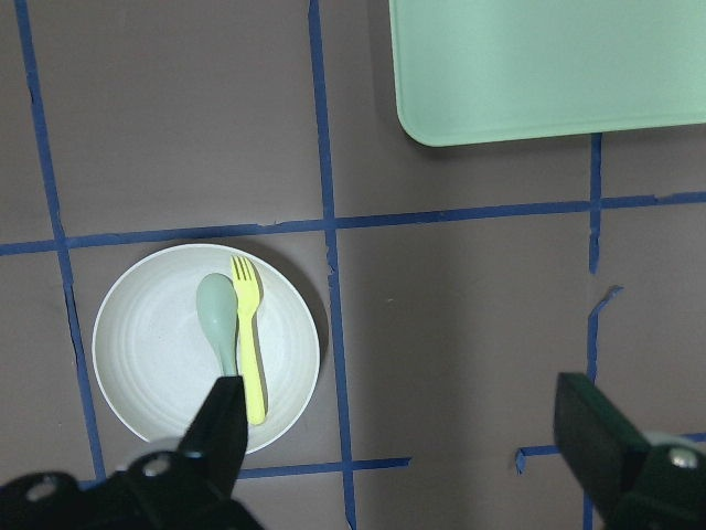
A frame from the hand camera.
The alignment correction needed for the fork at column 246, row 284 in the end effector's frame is 12.0 cm to the left and 4.1 cm down.
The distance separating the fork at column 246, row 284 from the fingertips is 31.7 cm.
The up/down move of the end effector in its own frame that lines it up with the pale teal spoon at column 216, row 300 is 5.6 cm down.
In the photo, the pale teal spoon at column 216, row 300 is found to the left of the gripper.
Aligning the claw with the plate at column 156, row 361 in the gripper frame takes 20.8 cm to the left and 11.6 cm down.
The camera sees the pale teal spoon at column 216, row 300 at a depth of 45.5 cm.
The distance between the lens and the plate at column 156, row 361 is 47.7 cm.
